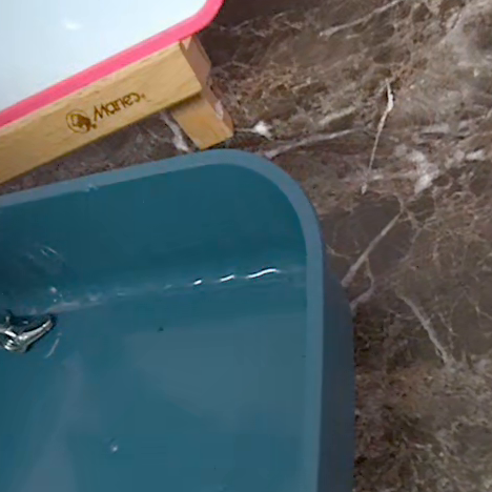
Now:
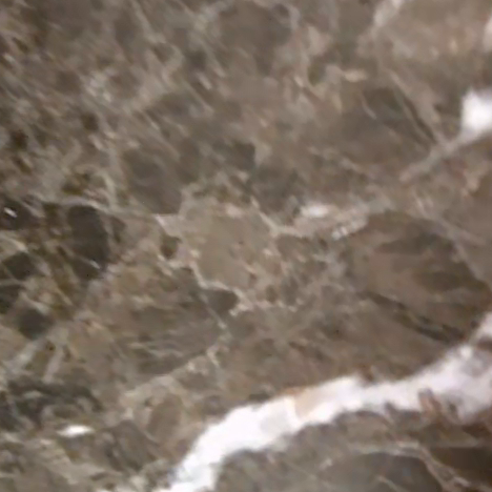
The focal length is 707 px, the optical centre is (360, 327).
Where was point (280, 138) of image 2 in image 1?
out of view
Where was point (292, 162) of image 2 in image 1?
out of view
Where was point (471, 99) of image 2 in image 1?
out of view
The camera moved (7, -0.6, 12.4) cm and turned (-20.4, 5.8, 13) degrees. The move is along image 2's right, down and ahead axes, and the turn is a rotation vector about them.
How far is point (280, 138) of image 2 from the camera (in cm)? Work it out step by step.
In image 1: out of view, so can't triangulate
Estimated depth ≈ 12.3 cm
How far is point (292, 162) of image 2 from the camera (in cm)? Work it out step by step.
In image 1: out of view, so can't triangulate
Estimated depth ≈ 12.3 cm
